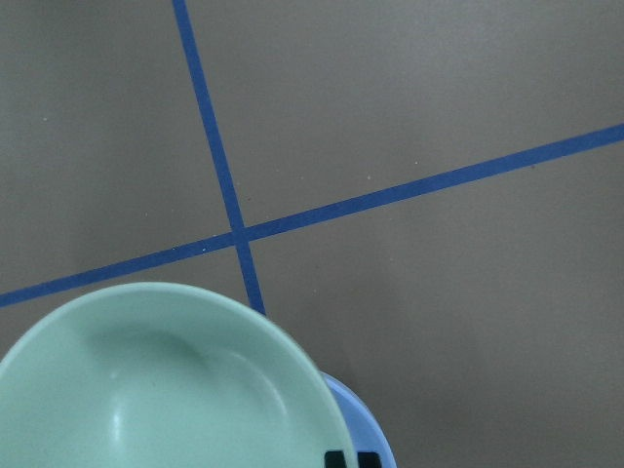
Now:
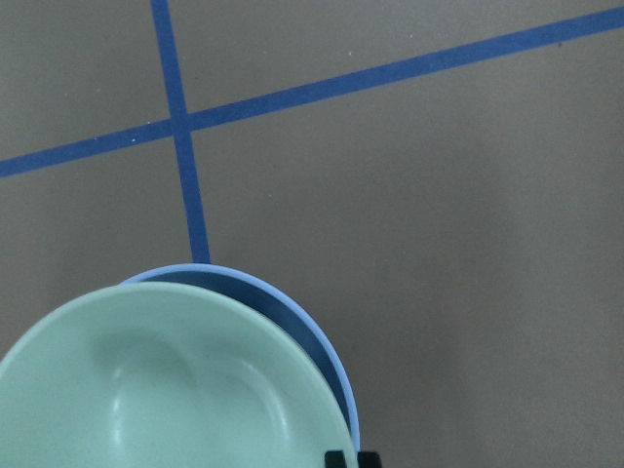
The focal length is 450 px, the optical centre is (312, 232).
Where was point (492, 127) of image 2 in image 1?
[484, 233]
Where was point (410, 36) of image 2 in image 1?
[416, 163]
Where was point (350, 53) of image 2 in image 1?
[369, 177]
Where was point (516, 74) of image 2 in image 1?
[500, 191]
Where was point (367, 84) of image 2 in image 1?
[384, 201]
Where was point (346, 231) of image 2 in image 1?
[375, 317]
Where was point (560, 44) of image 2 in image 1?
[533, 166]
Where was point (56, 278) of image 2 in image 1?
hidden
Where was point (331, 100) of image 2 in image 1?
[357, 215]
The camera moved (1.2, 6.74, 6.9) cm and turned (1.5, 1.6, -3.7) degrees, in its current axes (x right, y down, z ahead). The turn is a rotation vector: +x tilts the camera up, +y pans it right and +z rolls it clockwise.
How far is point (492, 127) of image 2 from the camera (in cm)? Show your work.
In image 1: (484, 233)
Lens distortion: small
Corrected for the turn = (484, 233) rotated by (-1.5, -1.6, 3.7) degrees = (469, 255)
Parallax in y = 255 - 127 = 128 px
Pixels from centre = 255 - 232 = 23 px
Depth = (focal length * move down - pixels from centre * move ahead) / parallax = (450 * 6.74 - 23 * 6.9) / 128 = (3033 - 158.7) / 128 = 2874.3 / 128 = 22.5 cm
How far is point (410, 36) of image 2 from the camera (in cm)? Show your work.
In image 1: (416, 163)
Lens distortion: small
Corrected for the turn = (416, 163) rotated by (-1.5, -1.6, 3.7) degrees = (406, 182)
Parallax in y = 182 - 36 = 146 px
Pixels from centre = 182 - 232 = -50 px
Depth = (focal length * move down - pixels from centre * move ahead) / parallax = (450 * 6.74 - (-50) * 6.9) / 146 = (3033 - (-345)) / 146 = 3378 / 146 = 23.1 cm
